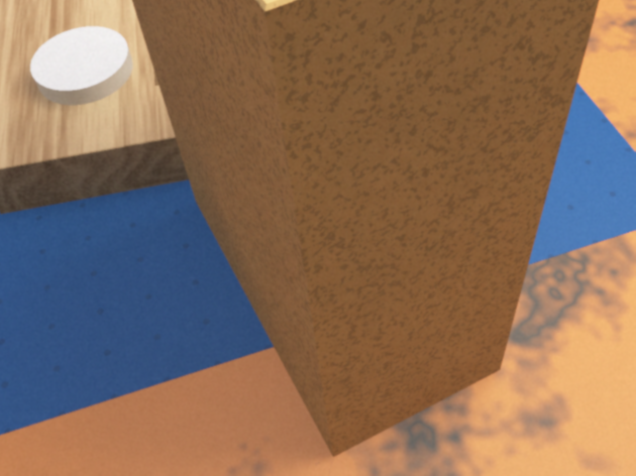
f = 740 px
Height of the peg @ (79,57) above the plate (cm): 1
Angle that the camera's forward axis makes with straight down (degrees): 37
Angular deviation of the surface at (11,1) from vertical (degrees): 90
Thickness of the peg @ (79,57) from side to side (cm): 5
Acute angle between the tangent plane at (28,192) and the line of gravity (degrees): 0
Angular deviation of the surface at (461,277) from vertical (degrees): 0
